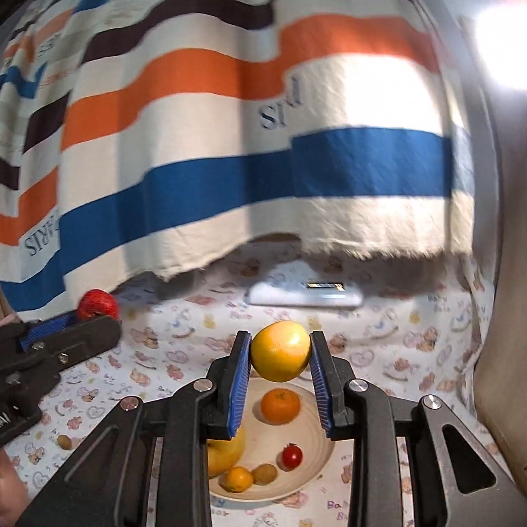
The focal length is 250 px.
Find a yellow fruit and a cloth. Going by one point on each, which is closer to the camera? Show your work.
Yellow fruit: at (281, 348), depth: about 10.6 cm
Cloth: at (155, 136), depth: about 19.9 cm
Comparison: 10.6 < 19.9
Answer: yellow fruit
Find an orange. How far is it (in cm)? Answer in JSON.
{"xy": [281, 403], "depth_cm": 27.2}
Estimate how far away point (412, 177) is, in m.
0.19
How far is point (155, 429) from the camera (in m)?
0.06
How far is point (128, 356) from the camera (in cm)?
34.4
